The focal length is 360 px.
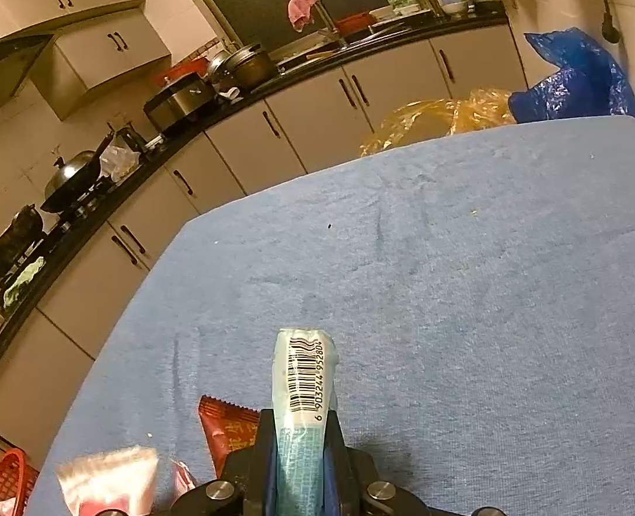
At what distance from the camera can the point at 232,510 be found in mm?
63

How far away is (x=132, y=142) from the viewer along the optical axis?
1.584 metres

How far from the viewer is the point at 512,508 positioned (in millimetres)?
107

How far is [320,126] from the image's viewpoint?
145.3 cm

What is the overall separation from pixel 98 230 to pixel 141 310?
2.535 ft

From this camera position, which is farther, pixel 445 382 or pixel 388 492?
pixel 445 382

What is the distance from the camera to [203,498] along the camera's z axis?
6.3 cm

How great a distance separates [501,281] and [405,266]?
72mm

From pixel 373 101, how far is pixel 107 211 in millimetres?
1061

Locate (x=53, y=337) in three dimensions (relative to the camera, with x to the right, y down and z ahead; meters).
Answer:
(-0.717, 0.182, 0.765)

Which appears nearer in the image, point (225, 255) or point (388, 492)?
point (388, 492)

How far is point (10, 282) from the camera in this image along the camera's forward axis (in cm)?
87.7

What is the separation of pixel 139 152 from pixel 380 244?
65.93 inches

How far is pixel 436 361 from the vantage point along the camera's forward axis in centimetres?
18.5

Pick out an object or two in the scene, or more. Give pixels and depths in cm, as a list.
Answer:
- teal tissue pack [303, 391]: 9.7 cm

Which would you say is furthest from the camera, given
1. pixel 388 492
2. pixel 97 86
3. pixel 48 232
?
pixel 97 86

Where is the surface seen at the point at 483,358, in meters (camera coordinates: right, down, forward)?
(0.091, 0.050, 0.173)

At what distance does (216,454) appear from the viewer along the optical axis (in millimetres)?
153
